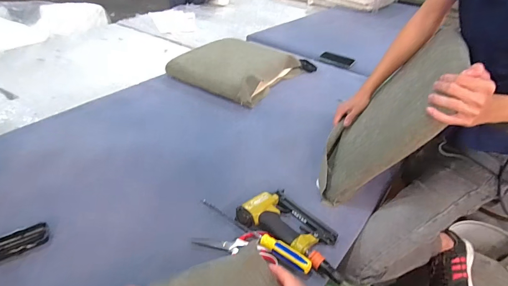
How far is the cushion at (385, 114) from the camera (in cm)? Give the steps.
Edges: (319, 191), (468, 52)
True span ~ 49.1 cm
Span in the image = sqrt((468 - 319)**2 + (191 - 52)**2) = 204 px
Focal length ~ 310 px
Distance from the camera = focal length * true span / span in the image = 310 * 49.1 / 204 = 74.6 cm
